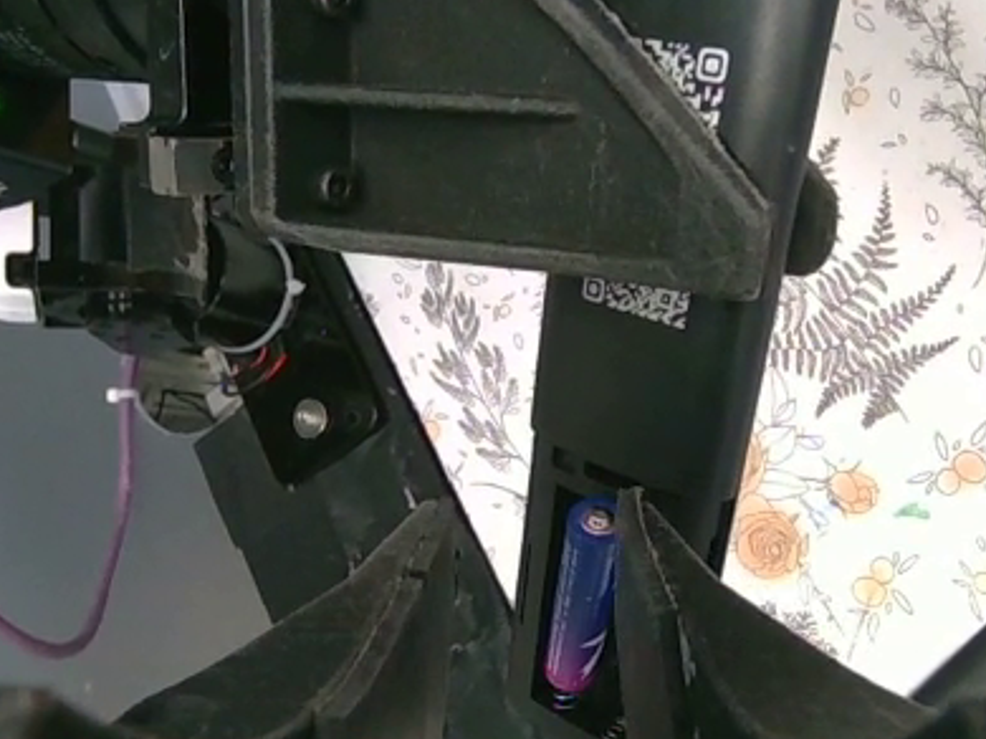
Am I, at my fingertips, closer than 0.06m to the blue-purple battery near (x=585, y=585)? yes
